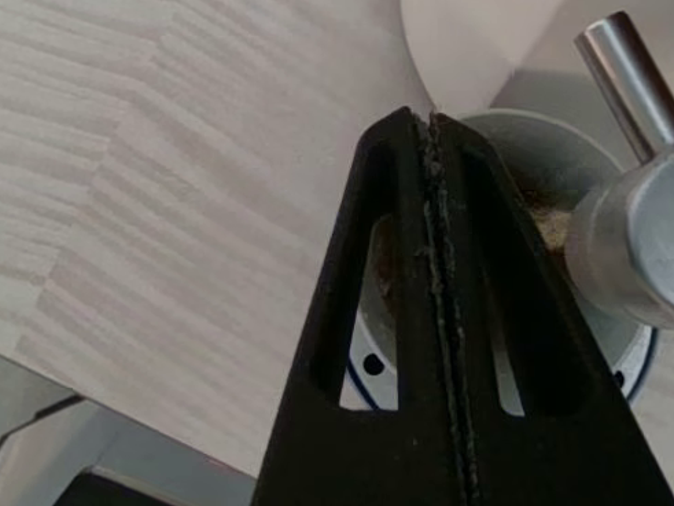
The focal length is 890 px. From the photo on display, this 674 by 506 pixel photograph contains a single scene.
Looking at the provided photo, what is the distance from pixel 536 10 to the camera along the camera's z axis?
177mm

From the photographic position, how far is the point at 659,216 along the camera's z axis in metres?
0.110

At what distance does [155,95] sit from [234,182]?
52 mm

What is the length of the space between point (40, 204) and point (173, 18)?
0.100 meters

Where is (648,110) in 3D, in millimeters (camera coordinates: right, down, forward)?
(43, -19, 119)

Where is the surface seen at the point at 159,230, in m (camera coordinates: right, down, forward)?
(-0.076, -0.010, 0.381)

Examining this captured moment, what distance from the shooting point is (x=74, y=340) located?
384 mm

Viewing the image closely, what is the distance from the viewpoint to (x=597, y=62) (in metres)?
0.121

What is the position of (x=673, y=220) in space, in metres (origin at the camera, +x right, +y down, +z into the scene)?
(0.042, -0.004, 0.109)

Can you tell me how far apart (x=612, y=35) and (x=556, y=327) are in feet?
0.157

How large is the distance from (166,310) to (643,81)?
0.952 ft

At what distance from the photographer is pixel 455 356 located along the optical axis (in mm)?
89

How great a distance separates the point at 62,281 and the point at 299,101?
129 millimetres

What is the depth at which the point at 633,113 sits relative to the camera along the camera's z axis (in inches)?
4.74

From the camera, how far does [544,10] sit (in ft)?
0.565

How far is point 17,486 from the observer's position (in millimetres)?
918

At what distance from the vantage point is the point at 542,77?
209 millimetres

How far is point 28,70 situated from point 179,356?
14.2 centimetres
